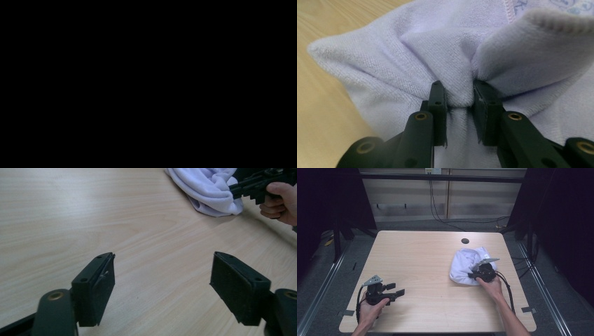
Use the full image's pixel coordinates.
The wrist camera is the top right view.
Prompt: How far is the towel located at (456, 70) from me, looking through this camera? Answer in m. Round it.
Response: Roughly 0.10 meters from the viewpoint.

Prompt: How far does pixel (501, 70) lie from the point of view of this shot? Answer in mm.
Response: It's 90 millimeters away.

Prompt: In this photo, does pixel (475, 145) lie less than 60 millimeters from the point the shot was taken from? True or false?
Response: false

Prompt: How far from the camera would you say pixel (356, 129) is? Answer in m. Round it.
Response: It's 0.13 meters away.

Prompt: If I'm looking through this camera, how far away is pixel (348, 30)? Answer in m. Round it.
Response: Roughly 0.19 meters from the viewpoint.

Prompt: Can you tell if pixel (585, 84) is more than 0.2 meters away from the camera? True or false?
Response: false

